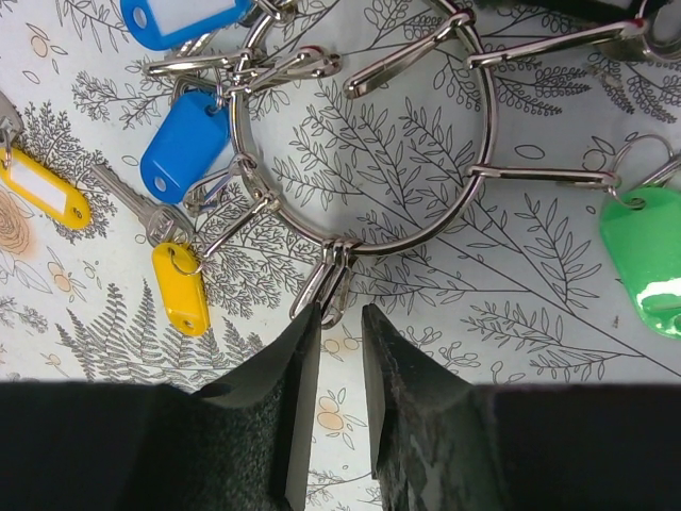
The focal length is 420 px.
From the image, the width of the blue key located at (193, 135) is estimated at 2.3 cm.
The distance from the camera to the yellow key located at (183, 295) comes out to 18.2 cm.
